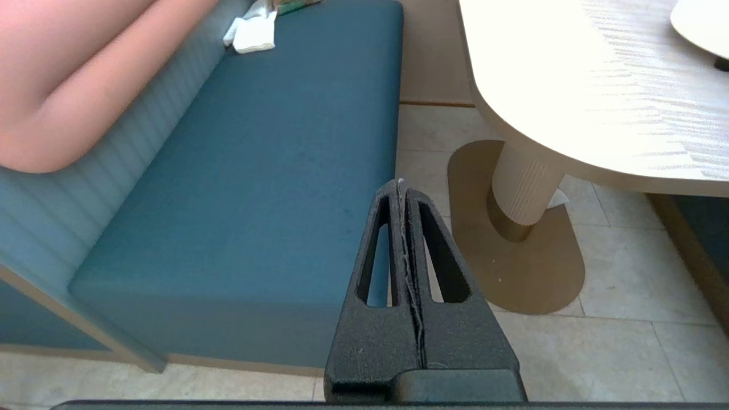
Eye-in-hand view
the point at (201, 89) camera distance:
980 millimetres
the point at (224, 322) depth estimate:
666 millimetres
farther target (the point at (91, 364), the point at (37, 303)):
the point at (91, 364)
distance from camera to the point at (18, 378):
948 millimetres
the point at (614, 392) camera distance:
967 millimetres
